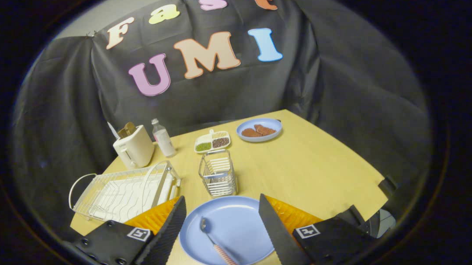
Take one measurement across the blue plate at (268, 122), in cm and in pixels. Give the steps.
True size ≈ 20.2 cm
Edge pixels: (236, 130), (281, 130)
Size in pixels = 281 - 236 = 45 px
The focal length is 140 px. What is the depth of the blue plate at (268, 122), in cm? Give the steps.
Depth = focal length × true size / size in pixels = 140 × 20.2 / 45 = 62.8 cm
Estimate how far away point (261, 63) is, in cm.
74.1
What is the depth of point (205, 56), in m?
0.72
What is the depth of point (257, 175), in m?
0.40
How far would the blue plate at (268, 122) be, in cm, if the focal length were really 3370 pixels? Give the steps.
Depth = focal length × true size / size in pixels = 3370 × 20.2 / 45 = 1512.8 cm
